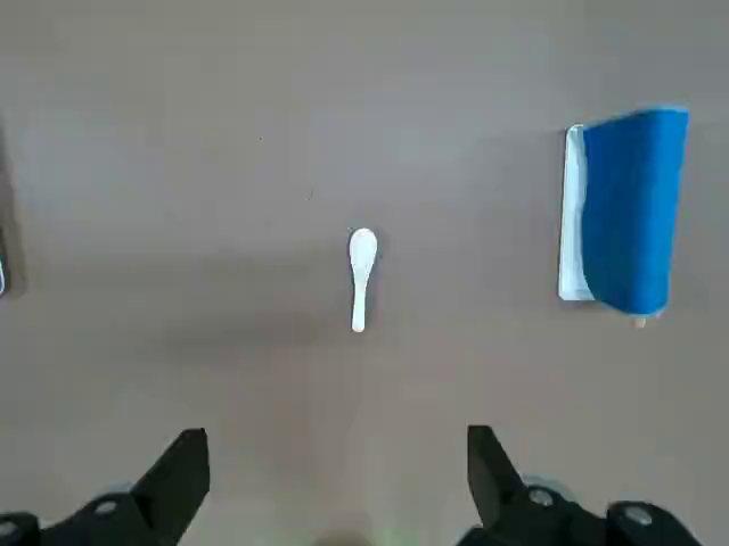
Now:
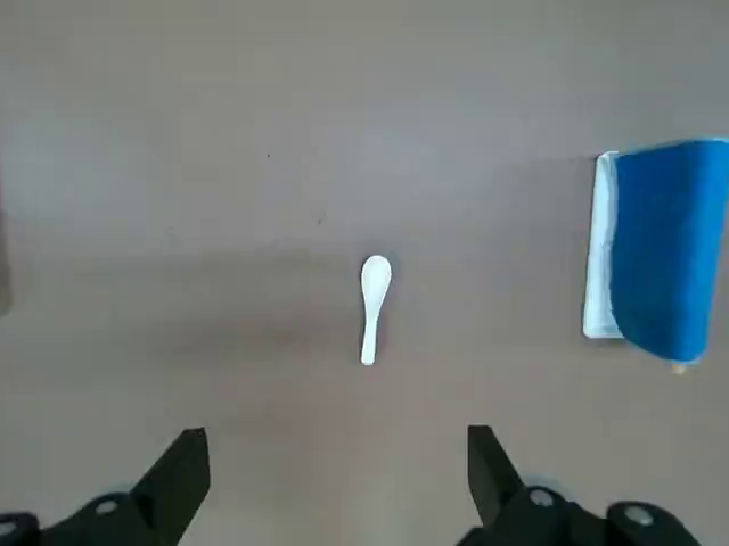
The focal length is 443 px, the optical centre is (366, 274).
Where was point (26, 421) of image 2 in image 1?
[46, 397]
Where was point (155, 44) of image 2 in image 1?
[147, 39]
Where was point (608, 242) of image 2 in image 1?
[579, 210]
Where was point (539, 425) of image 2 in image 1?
[520, 384]
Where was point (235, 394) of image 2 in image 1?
[237, 365]
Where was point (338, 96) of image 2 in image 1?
[321, 82]
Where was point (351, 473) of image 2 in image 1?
[348, 435]
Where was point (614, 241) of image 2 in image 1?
[584, 209]
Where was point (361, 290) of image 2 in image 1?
[350, 260]
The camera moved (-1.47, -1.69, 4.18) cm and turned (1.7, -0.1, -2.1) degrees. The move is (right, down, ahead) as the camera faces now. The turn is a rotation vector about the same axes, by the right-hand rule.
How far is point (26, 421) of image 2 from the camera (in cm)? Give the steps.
Same point in image 1: (46, 397)
Lens distortion: small
Without the rotation = (46, 397) rotated by (-1.7, 0.1, 2.1) degrees = (40, 399)
Shift in y = 399 - 421 = -22 px
Pixels from centre = 399 - 274 = 125 px
Depth = (focal length * move down - pixels from centre * move ahead) / shift = (443 * (-1.69) - 125 * 4.18) / (-22) = (-748.67 - 522.5) / (-22) = -1271.17 / (-22) = 57.8 cm
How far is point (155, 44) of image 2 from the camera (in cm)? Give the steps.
Same point in image 1: (147, 39)
Lens distortion: small
Without the rotation = (147, 39) rotated by (-1.7, 0.1, 2.1) degrees = (160, 48)
Shift in x = 160 - 155 = 5 px, too small to triangulate
Depth ≈ 51.0 cm
